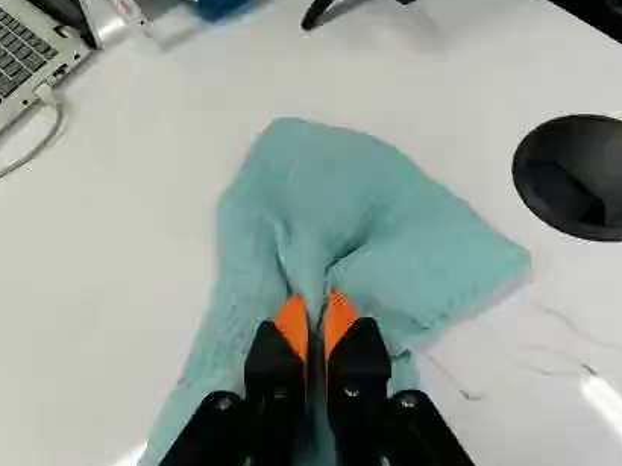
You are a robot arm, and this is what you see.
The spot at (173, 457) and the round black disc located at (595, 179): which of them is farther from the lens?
the round black disc located at (595, 179)
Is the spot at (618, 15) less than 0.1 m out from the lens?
nope
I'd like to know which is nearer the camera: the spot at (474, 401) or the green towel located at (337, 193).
the spot at (474, 401)
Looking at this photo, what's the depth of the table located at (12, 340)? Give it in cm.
roughly 24.4 cm
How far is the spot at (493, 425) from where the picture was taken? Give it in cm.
roughly 17.4 cm
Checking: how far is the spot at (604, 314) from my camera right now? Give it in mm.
roughly 186 mm
